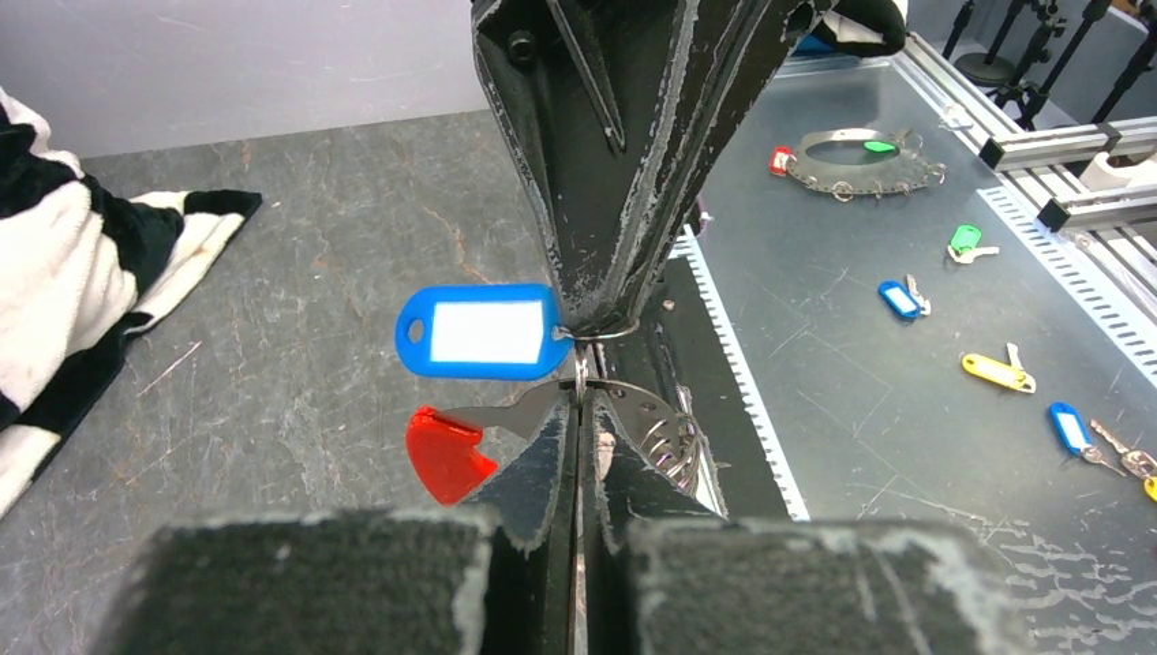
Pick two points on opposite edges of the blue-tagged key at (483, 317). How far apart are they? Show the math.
Physical size: about 2.2 cm
Opposite edges: (483, 285), (483, 378)
Apparent size = 378 - 285 = 93 px
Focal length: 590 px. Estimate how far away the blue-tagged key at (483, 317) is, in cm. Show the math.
Depth = focal length * physical size / apparent size = 590 * 2.2 / 93 = 14.0 cm
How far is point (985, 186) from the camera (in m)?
0.67
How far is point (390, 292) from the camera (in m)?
0.59
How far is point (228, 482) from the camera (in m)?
0.47
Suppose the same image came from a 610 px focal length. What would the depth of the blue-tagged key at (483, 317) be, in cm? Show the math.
Depth = focal length * physical size / apparent size = 610 * 2.2 / 93 = 14.4 cm
